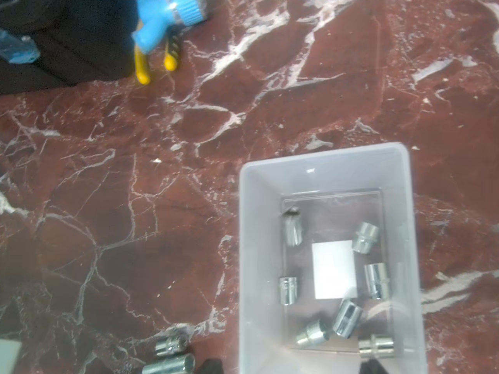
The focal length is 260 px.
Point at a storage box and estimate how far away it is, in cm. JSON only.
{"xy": [345, 187], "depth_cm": 22.3}
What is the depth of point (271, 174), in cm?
19.5
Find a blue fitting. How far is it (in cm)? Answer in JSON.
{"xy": [164, 11], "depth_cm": 27.2}
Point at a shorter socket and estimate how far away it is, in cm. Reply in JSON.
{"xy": [314, 335], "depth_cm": 22.0}
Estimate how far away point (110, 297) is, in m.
0.288
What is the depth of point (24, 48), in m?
0.256
